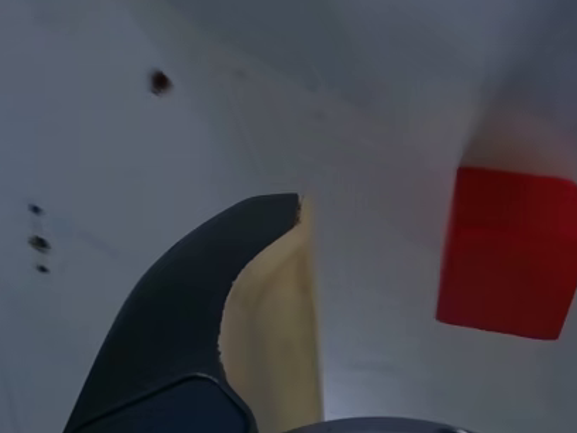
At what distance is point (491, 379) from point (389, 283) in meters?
0.07

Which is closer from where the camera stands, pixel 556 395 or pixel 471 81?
pixel 471 81

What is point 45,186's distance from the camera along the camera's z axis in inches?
10.45

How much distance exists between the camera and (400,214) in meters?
0.22

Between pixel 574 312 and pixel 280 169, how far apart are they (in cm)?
13.2

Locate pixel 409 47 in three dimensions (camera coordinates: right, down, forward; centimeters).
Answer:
(4.0, -5.6, 18.7)

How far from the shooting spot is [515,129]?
189mm

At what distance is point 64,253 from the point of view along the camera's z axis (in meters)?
0.28

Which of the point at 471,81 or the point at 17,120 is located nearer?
the point at 471,81

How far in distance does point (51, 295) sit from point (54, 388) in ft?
0.27

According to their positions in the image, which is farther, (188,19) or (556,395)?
(556,395)

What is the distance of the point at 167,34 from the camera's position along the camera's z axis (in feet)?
0.69

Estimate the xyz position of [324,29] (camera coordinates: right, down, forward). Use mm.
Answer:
(12, -64, 192)

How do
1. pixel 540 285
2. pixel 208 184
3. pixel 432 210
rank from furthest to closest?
pixel 208 184 → pixel 432 210 → pixel 540 285

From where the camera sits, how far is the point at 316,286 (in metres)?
0.25

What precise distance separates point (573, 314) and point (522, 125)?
84 millimetres

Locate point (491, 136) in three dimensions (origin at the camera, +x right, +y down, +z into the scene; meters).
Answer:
(0.071, -0.028, 0.193)

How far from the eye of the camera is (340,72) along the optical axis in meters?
0.20

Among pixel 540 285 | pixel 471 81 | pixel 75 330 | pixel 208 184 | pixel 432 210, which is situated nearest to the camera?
pixel 540 285

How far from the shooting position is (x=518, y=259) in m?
0.16

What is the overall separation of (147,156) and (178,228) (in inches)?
1.41

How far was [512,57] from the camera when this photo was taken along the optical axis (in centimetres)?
17.9

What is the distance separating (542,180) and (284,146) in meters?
0.10
